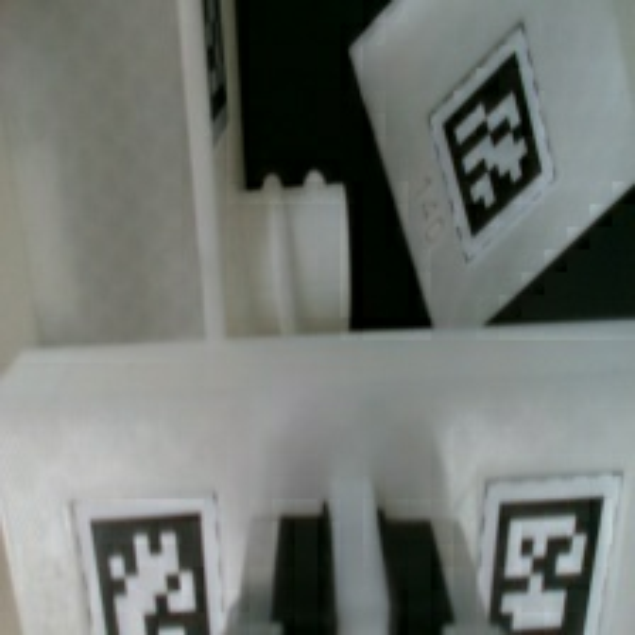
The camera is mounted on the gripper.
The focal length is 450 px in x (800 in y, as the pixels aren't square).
Operator: I need to know: is the spot at 279,460 nearer the camera than the spot at 534,126 is? True or false?
Robot: true
Operator: I'd like the distance from the camera to the spot at 395,386. Measure in millimeters.
Robot: 71 mm
Operator: The spot at 423,491 closer than 200 mm to the lens? True or false?
Robot: true
Operator: For this image, determine the depth of the spot at 157,316. Measure in millimeters.
Robot: 129 mm
